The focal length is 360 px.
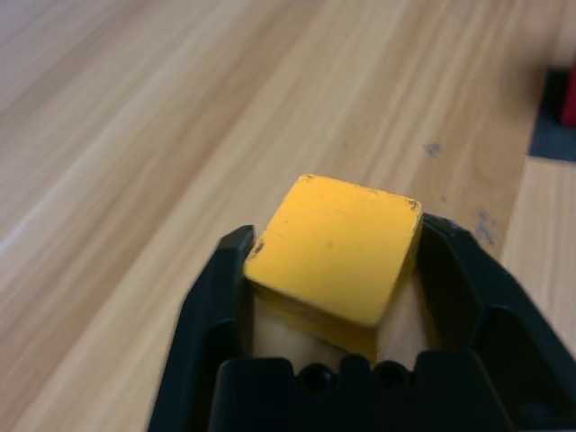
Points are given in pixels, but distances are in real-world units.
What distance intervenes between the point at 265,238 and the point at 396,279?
38mm

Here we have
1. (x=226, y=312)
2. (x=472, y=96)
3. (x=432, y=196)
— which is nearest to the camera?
(x=226, y=312)

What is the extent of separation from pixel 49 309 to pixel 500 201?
0.651 feet

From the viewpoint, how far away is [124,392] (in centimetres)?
13.2

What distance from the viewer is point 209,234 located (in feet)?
0.534

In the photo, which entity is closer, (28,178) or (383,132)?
(383,132)

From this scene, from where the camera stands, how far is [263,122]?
0.639ft

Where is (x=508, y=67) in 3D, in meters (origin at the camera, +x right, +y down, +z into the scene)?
(0.107, -0.072, 0.173)

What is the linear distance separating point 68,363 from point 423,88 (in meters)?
0.204

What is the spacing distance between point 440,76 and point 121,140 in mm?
186

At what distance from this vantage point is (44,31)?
0.338 meters

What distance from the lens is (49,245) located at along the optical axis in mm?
184

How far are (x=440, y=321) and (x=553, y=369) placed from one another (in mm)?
36

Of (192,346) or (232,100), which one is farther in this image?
(232,100)

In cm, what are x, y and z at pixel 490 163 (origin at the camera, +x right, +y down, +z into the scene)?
(8.4, -2.2, 14.7)

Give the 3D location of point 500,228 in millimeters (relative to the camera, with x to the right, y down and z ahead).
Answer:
(79, 4, 131)

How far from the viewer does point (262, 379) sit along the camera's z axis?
2.37 inches

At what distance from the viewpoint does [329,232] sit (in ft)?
0.334

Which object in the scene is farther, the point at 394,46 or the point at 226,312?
the point at 394,46

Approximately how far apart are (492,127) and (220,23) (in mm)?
205

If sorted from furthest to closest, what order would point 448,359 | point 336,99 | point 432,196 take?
point 336,99 → point 432,196 → point 448,359

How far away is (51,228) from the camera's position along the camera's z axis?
19.2 centimetres

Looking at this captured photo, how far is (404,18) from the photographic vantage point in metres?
0.213
